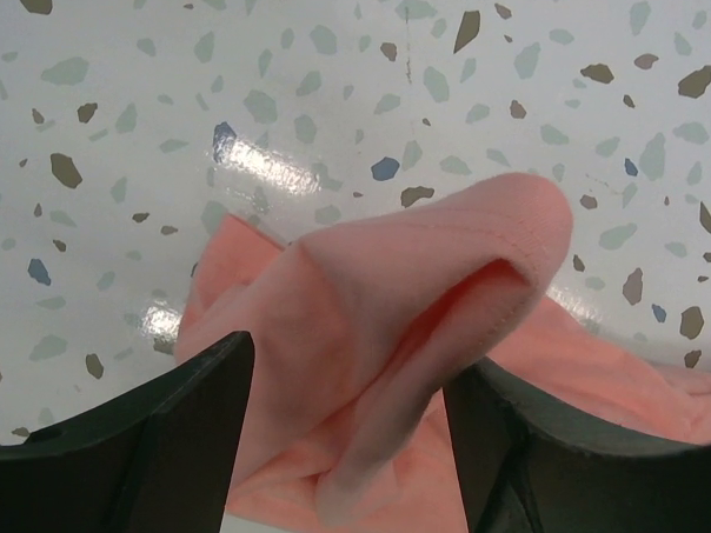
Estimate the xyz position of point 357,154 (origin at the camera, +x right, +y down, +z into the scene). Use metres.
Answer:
(0.001, -0.061, 0.251)

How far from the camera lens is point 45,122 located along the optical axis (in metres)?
0.247

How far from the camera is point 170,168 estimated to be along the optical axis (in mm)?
249

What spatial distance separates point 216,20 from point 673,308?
30.3 cm

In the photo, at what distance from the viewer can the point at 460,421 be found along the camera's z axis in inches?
4.59

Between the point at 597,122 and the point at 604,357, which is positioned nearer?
the point at 604,357

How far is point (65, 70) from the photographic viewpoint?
24.8 cm

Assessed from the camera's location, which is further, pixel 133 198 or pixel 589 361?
pixel 133 198

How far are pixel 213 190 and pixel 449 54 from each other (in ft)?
0.491

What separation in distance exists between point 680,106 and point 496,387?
0.834ft

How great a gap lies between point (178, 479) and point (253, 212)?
0.177 metres

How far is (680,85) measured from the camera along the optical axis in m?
0.255

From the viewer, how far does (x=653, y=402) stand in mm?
210

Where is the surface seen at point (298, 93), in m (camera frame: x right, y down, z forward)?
(-0.031, -0.094, 0.251)

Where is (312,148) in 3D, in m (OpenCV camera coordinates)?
(-0.023, -0.064, 0.251)

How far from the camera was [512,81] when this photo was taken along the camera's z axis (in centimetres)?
25.3

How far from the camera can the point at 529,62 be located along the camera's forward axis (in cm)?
25.3

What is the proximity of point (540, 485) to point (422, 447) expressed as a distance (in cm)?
16.9

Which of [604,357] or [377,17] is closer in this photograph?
[604,357]

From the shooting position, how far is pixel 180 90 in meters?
0.249

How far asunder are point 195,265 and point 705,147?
0.972 ft
